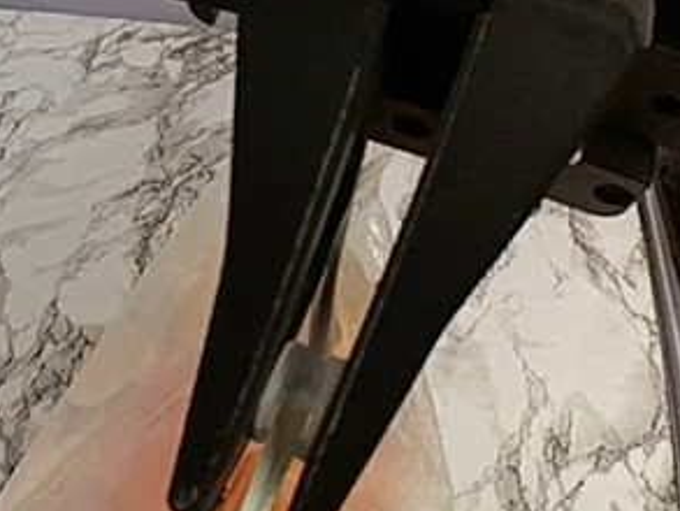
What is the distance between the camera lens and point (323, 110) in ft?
0.30

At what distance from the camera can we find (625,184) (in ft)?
0.45

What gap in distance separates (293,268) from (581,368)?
1.236ft

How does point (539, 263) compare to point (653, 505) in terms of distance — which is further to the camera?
point (539, 263)

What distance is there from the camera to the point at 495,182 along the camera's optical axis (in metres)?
0.09

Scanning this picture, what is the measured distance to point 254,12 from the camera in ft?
0.30

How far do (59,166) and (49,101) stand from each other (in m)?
0.11

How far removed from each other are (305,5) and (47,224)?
0.45 meters

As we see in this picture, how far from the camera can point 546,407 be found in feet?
1.34

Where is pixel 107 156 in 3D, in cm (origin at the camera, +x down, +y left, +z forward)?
(-7.3, 17.3, 56.3)

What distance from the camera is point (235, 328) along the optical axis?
0.306ft

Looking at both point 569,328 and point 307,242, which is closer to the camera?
point 307,242

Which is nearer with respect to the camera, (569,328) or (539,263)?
(569,328)

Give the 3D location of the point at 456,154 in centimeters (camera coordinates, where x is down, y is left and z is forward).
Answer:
(-1.2, -1.4, 9.0)

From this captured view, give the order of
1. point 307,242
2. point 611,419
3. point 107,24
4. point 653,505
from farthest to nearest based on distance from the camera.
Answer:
point 107,24, point 611,419, point 653,505, point 307,242

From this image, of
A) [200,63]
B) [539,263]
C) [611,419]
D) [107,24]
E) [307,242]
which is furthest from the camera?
[107,24]

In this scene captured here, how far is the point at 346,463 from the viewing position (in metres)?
0.10

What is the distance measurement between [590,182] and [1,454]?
32.1cm

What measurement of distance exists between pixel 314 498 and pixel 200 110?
56.2 centimetres

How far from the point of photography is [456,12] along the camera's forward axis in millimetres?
106

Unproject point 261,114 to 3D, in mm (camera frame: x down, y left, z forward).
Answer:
(-17, 9, 91)

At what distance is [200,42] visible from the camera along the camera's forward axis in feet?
2.39
